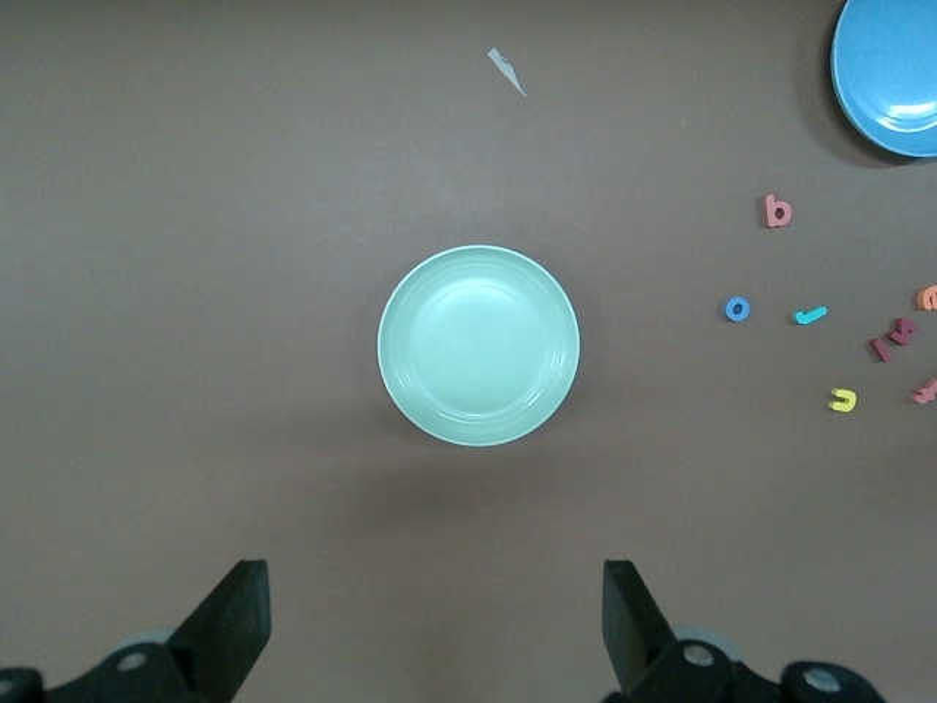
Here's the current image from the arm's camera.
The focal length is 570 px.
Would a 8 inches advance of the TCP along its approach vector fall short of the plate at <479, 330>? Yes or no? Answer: yes
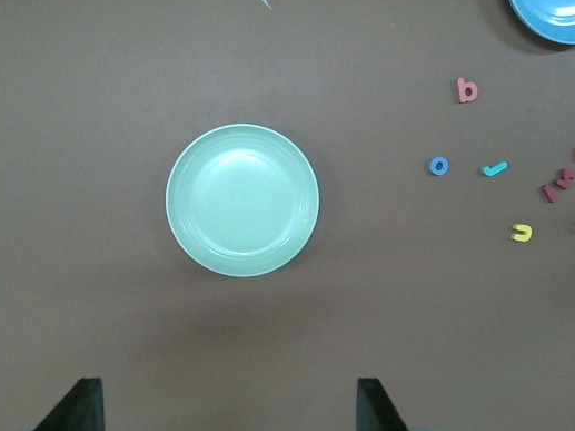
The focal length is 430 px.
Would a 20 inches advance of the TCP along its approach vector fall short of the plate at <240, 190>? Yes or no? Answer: no
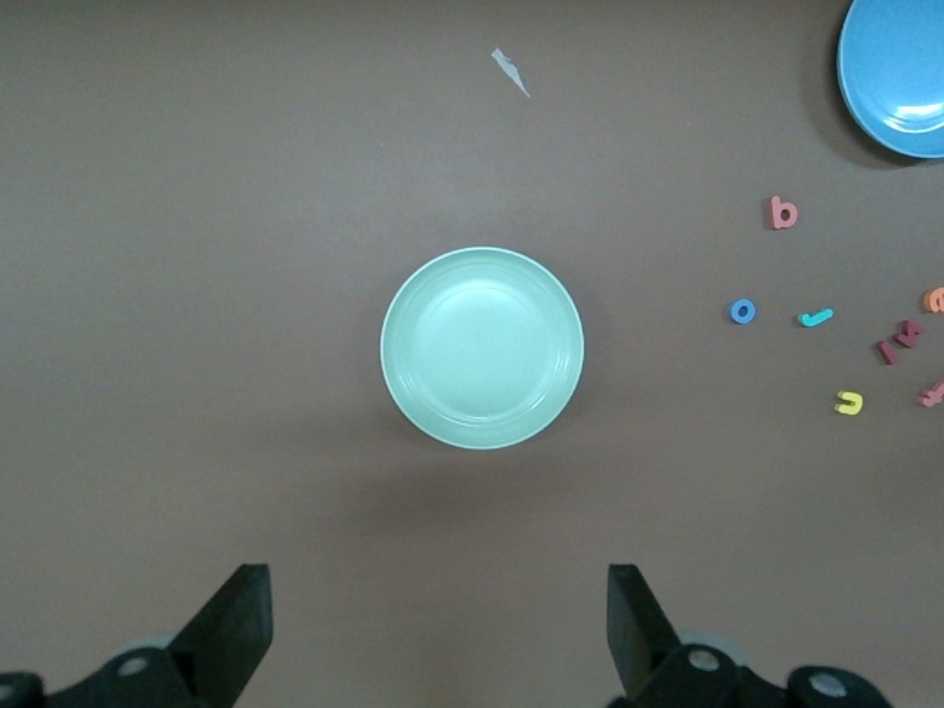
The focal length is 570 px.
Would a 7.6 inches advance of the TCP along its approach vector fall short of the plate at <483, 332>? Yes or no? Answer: yes
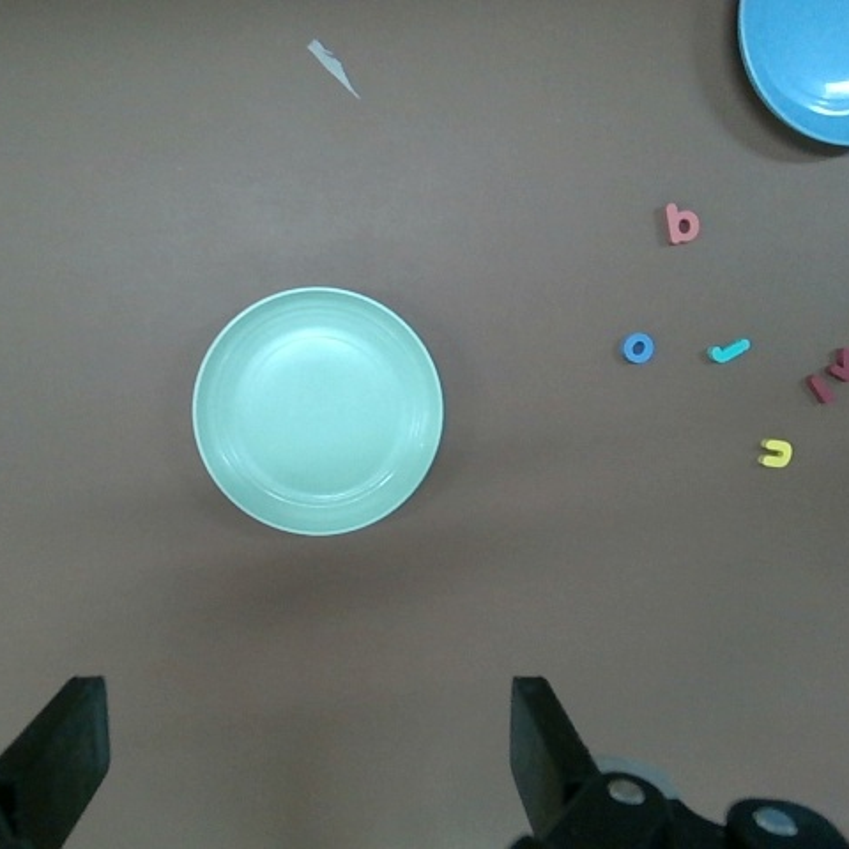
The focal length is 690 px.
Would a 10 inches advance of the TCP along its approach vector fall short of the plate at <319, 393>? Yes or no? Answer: yes
